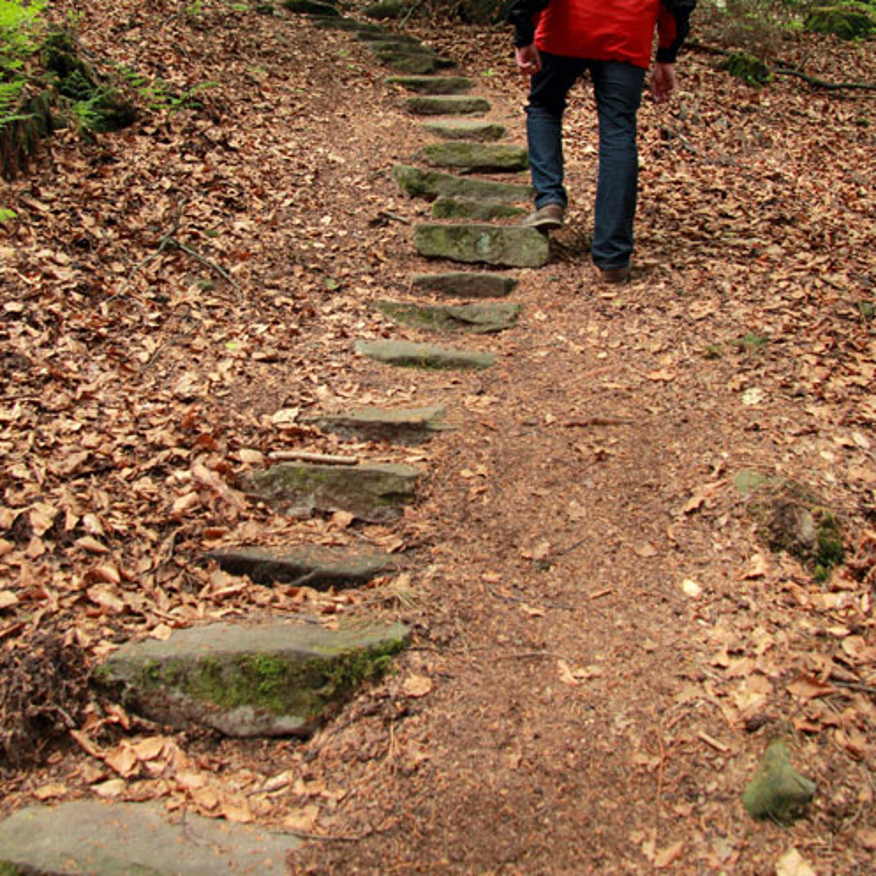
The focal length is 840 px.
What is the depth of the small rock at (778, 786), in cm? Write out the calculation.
Opposite edges: (778, 741), (778, 821)
True size ≈ 18.8 cm
Size in pixels = 821 − 741 = 80 px
Depth = focal length × true size / size in pixels = 840 × 18.8 / 80 = 197.4 cm
